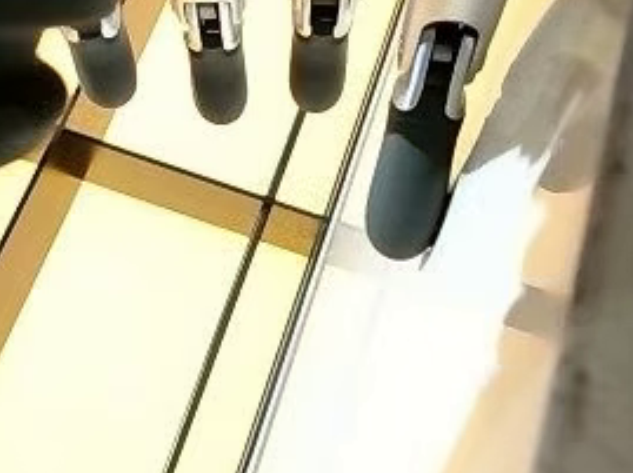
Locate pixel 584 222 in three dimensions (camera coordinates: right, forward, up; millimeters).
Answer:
(25, 76, 1)

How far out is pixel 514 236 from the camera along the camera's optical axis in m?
0.092

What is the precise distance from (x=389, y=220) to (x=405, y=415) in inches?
1.21

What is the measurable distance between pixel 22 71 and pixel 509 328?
0.054 m

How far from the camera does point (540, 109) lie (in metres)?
0.105

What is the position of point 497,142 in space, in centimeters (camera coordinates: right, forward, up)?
(2.7, 11.9, 1.4)

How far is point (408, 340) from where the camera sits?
5.09 inches

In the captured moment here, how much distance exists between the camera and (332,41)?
0.547 ft

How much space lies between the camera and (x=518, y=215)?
0.308 feet

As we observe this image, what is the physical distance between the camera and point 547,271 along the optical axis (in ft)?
0.258

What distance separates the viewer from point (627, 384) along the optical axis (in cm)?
6.8

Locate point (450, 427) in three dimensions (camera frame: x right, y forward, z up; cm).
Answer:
(1.6, 9.1, -2.3)

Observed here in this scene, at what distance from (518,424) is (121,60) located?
126mm

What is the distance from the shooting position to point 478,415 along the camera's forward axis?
80mm

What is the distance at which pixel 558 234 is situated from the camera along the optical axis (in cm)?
8.0
